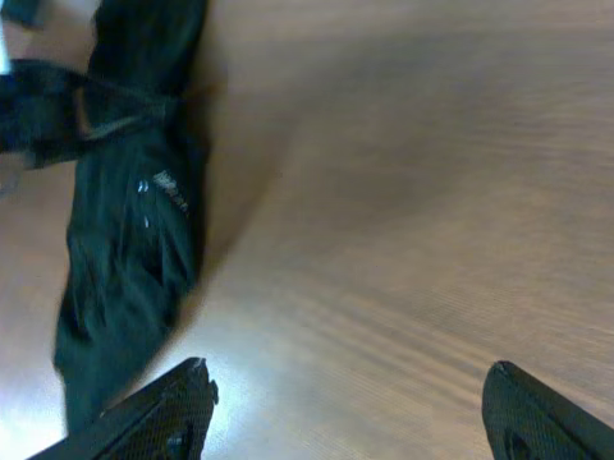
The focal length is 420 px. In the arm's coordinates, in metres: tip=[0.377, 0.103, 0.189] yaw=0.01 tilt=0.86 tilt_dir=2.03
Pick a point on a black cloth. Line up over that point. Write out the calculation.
Black cloth: at (133, 234)
Where the gripper would land: (488, 373)
Gap right in the image ≈ -0.359 m
Gap up in the image ≈ 0.138 m
Image right, in the arm's axes = (cos(yaw), sin(yaw)) = (cos(0.01), sin(0.01)) = (1.000, 0.010)
Image up, in the arm's axes = (-sin(yaw), cos(yaw)) = (-0.010, 1.000)
Move = gap right * image right + gap up * image up = -0.359 * (1.000, 0.010) + 0.138 * (-0.010, 1.000) = (-0.360, 0.134) m
Target = tip + move = (0.377, 0.103) + (-0.360, 0.134) = (0.017, 0.237) m
Distance to move = sqrt((-0.360)^2 + 0.134^2) = 0.384 m
Lined up to begin with (within 0.02 m)? 0.384 >= 0.02, so no
